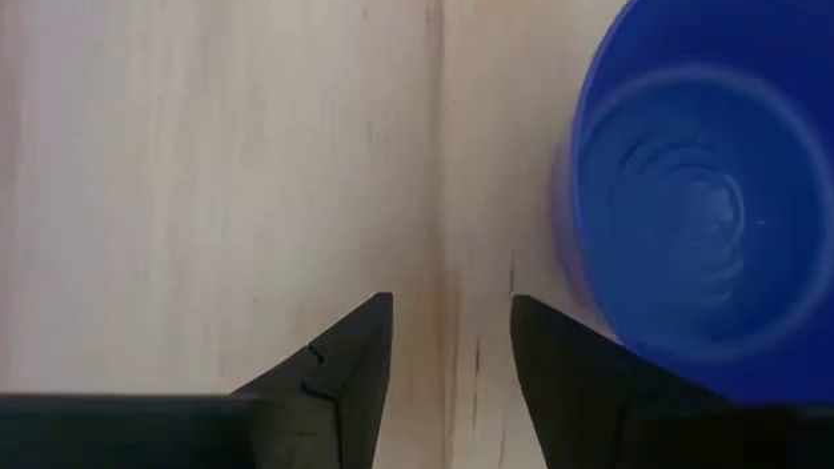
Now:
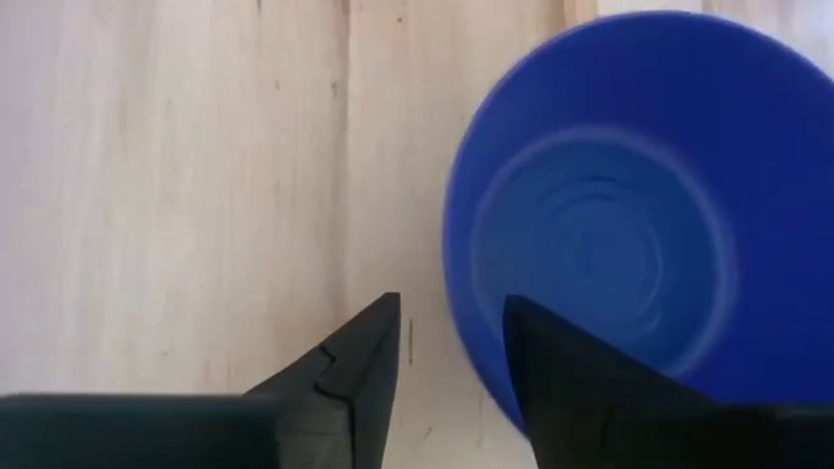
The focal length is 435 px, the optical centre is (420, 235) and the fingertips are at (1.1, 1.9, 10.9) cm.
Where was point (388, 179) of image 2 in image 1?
[488, 115]
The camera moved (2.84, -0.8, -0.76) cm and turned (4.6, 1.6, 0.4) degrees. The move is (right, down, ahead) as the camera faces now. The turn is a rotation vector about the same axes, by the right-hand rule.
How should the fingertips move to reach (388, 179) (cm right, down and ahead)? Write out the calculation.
In image 1: (488, 115)
Lens distortion: small
Corrected for the turn = (488, 115) rotated by (-4.6, -1.6, -0.4) degrees = (474, 152)
Disparity in x = 474 - 388 = 86 px
Pixels from centre = 474 - 420 = 54 px
Depth = (focal length * move right - pixels from centre * move ahead) / disparity = (435 * 2.84 - 54 * (-0.76)) / 86 = (1235.4 - (-41.04)) / 86 = 1276.44 / 86 = 14.8 cm
Right of the camera = (x - centre x) * depth / focal length = (388 - 420) * 14.8 / 435 = -1.1 cm
Down from the camera = (y - centre y) * depth / focal length = (179 - 235) * 14.8 / 435 = -1.9 cm
From the fingertips = (right, down, depth) - fingertips = (-1.1, -1.9, 14.8) - (1.1, 1.9, 10.9) = (-2.2, -3.8, 3.9) cm
Between the fingers? no
